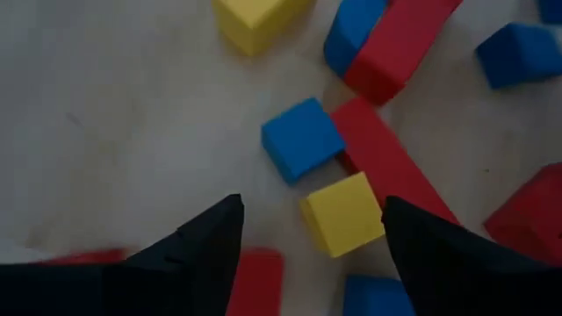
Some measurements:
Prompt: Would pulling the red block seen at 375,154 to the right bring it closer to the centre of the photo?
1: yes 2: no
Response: 2

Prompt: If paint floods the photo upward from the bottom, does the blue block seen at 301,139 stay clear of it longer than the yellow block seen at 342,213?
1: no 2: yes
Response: 2

